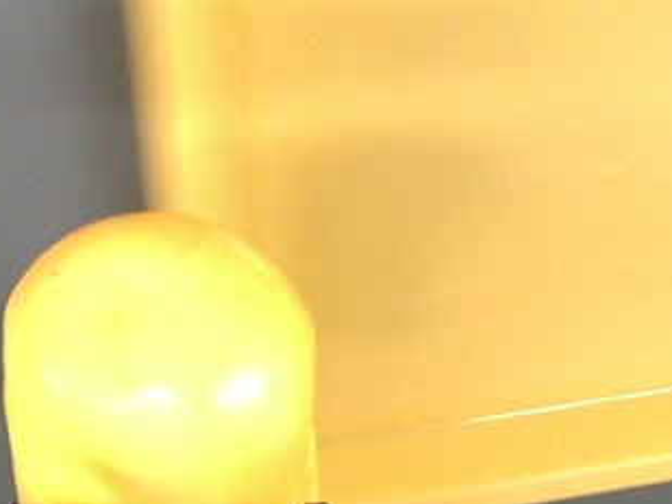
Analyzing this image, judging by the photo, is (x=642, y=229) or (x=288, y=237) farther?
(x=642, y=229)

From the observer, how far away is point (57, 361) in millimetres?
126

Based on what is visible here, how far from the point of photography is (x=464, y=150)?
1.008 feet

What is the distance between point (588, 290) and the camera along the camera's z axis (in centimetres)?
34.9

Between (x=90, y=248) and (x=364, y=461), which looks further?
(x=364, y=461)

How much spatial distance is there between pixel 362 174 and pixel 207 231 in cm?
16.4

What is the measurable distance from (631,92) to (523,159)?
0.147 feet

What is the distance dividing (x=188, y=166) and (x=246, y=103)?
0.112 ft

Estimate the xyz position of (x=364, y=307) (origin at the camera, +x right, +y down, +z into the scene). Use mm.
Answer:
(10, 21, 323)

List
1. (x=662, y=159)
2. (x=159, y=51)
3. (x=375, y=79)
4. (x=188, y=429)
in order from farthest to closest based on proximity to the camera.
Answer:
(x=662, y=159) → (x=375, y=79) → (x=159, y=51) → (x=188, y=429)

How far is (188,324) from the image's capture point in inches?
5.03

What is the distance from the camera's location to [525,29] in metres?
0.295

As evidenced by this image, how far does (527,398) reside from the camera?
0.365 m

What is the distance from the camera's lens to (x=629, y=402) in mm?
378

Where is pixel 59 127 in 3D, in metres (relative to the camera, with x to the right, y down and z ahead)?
(-0.090, -0.041, 0.267)

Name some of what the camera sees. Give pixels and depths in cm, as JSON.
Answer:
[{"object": "potato", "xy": [157, 422], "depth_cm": 12.5}]

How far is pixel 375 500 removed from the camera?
0.335 meters

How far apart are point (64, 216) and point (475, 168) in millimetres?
146
